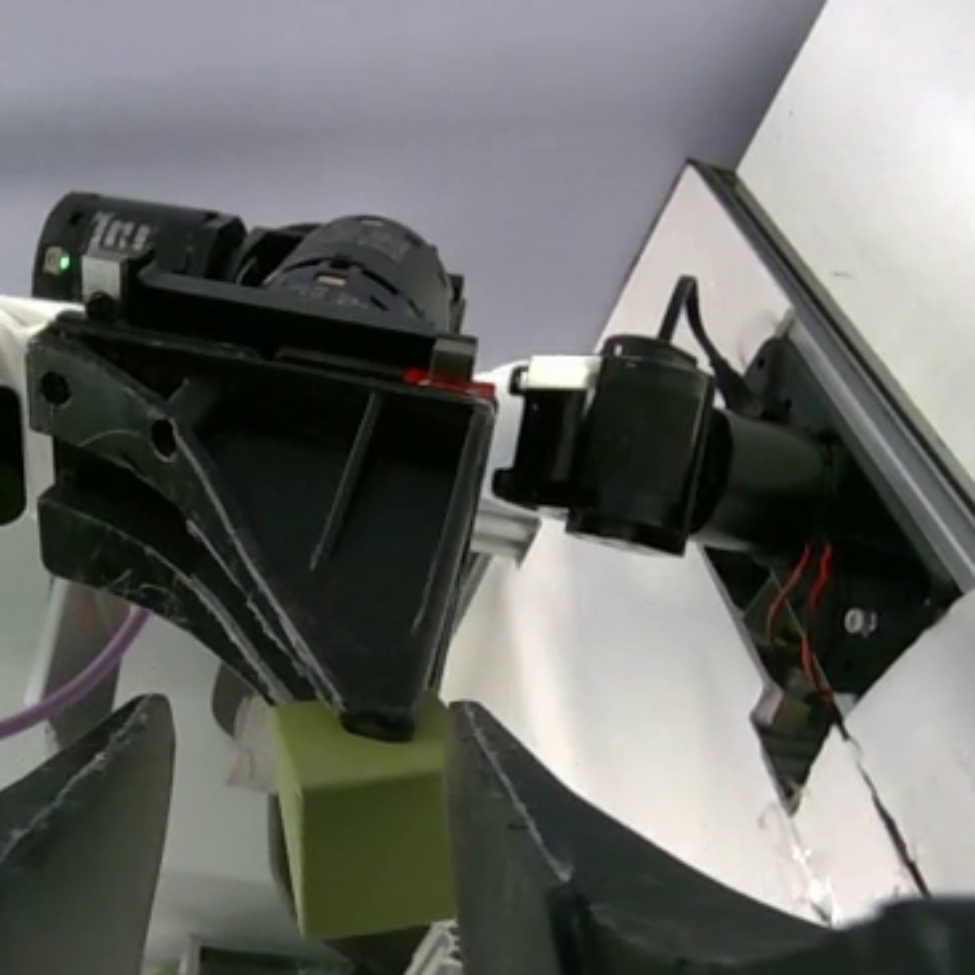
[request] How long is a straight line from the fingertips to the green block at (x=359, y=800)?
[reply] Roughly 1.5 cm.
